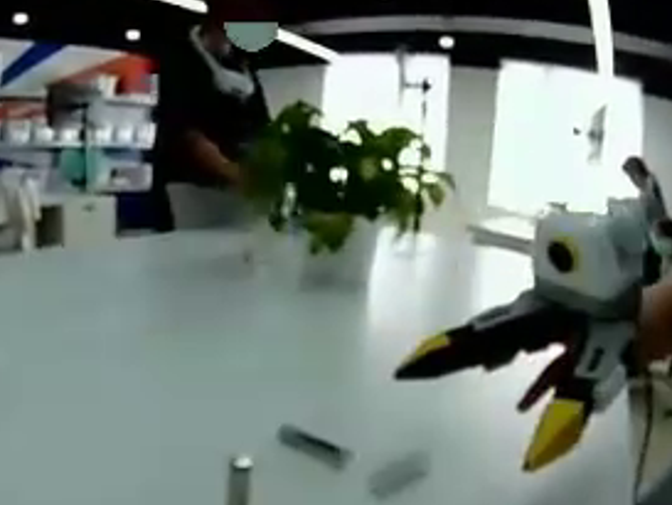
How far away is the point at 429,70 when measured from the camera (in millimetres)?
5244

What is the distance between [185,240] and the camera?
1.327 metres

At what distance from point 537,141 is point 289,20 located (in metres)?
2.756

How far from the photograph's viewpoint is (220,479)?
0.307 meters

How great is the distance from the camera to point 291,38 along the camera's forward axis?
5730mm

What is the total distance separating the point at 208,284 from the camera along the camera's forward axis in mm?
854

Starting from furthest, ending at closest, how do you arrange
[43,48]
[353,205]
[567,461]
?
[43,48]
[353,205]
[567,461]

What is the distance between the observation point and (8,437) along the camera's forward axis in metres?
0.313

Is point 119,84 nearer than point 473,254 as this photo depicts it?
No

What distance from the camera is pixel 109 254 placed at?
1060mm

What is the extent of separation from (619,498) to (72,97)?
4.171 m

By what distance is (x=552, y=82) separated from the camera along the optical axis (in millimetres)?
4668

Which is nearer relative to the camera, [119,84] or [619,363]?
[619,363]

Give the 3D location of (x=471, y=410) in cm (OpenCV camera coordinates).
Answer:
(13.2, 14.3, 46.9)

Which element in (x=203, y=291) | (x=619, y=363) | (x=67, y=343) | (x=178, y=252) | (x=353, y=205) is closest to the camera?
(x=619, y=363)

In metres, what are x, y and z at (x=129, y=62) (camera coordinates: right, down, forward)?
(-2.061, -2.126, 5.019)

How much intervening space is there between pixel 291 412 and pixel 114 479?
16.9 cm

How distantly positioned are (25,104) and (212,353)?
496.6 centimetres

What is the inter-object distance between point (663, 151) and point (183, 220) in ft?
15.033

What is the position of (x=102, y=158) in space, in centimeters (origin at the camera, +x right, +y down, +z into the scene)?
(-193.7, -88.0, 411.9)

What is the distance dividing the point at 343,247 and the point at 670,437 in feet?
7.721

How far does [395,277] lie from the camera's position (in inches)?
43.45

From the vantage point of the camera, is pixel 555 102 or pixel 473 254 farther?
pixel 555 102
